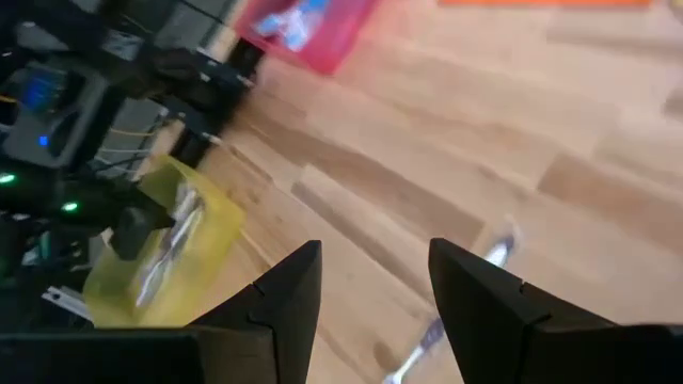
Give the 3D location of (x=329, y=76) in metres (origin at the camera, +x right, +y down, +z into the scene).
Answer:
(-0.025, -0.157, 0.469)

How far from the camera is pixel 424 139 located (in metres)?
0.359

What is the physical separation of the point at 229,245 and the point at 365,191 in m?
0.218

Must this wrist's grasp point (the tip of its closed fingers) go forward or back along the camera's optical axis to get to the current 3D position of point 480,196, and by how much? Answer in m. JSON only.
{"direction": "forward", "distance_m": 0.200}

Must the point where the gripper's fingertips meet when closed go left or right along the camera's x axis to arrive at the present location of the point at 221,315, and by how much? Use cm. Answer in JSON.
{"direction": "left", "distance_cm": 3.3}

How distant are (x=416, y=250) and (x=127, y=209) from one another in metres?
0.328

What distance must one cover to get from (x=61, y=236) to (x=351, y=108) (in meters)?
0.373

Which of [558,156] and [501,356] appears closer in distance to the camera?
[501,356]

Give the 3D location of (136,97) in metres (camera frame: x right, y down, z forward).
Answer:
(-0.302, -0.134, 0.488)

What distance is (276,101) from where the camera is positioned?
20.21 inches

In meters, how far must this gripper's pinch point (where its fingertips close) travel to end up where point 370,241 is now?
0.250

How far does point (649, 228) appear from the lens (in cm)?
23.9

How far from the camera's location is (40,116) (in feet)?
2.959

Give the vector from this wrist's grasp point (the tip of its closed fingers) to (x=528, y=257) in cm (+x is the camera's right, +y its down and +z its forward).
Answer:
(13.4, 3.4, 16.5)

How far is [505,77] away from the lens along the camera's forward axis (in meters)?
0.331

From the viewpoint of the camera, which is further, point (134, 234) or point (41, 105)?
point (41, 105)

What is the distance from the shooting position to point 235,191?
0.503m

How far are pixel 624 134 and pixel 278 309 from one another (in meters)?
0.309

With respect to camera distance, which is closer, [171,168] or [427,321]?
[427,321]

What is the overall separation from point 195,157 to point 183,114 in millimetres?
82

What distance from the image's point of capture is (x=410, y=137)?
36.9cm

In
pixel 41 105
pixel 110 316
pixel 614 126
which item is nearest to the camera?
pixel 614 126

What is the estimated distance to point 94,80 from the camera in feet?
2.694

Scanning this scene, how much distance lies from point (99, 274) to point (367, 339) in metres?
0.458

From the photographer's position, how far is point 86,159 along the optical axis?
0.804 m

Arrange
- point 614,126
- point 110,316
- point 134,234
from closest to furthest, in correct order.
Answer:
point 614,126, point 134,234, point 110,316

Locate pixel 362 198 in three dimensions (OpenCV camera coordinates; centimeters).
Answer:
(1.6, 0.8, 37.9)
